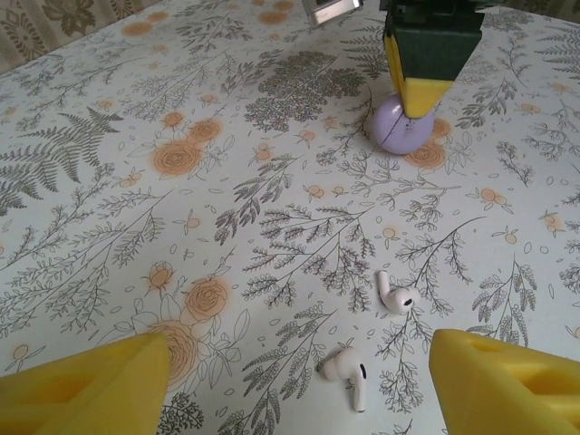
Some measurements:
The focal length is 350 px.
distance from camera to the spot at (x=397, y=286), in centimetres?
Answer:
I'd say 23.7cm.
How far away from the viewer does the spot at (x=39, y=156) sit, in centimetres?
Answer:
32.0cm.
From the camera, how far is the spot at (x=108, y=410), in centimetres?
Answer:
Estimated at 6.8cm.
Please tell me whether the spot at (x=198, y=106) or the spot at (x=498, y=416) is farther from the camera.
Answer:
The spot at (x=198, y=106), I'd say.
